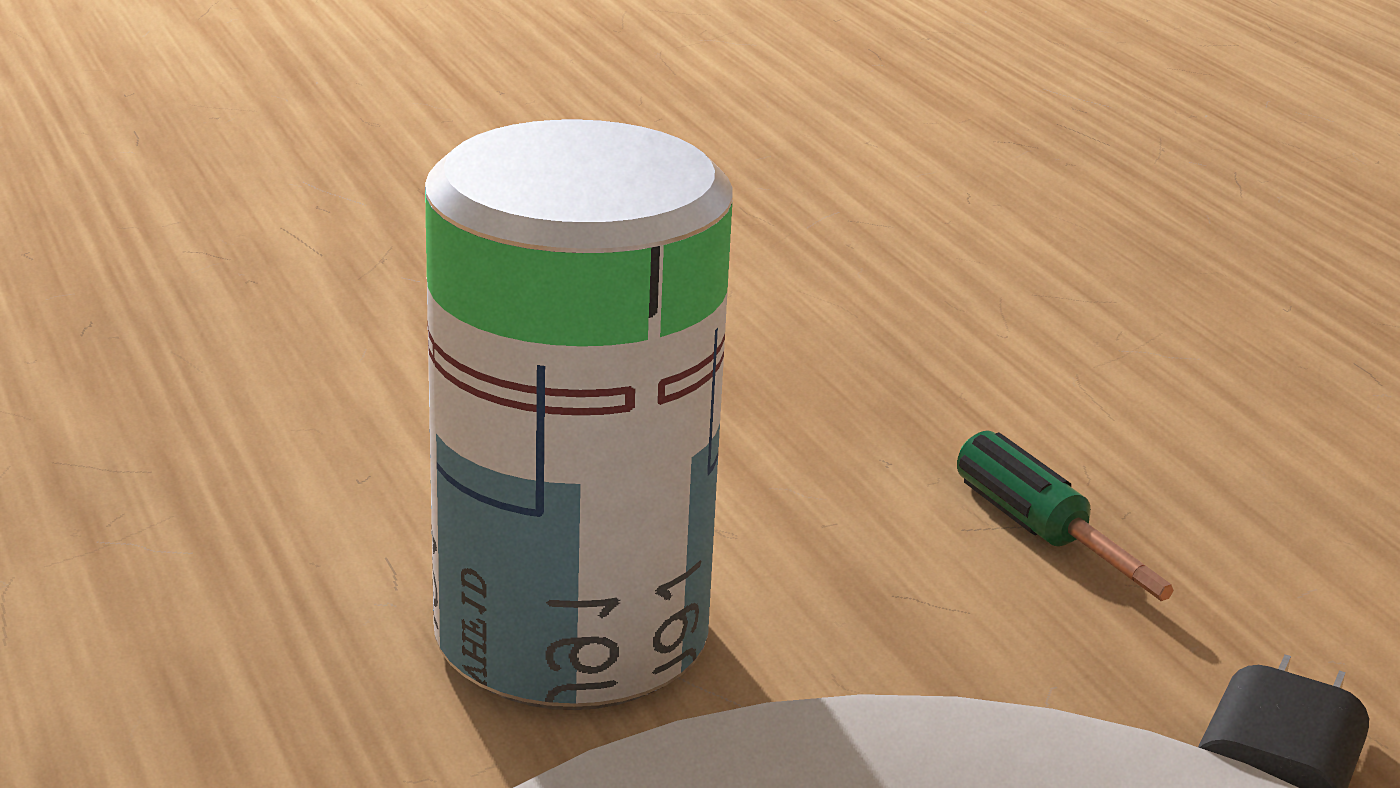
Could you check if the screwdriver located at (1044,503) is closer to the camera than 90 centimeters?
yes
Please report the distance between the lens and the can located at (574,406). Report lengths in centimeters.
43.3 centimeters
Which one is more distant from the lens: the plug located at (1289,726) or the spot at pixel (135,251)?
the spot at pixel (135,251)
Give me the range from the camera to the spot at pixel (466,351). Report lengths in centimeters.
43.7 centimeters
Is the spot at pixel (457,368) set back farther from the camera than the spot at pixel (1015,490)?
no
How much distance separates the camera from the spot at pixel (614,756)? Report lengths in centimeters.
43.8 centimeters
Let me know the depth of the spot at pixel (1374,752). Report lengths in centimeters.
47.5 centimeters
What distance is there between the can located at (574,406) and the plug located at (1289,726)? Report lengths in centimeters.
17.1 centimeters
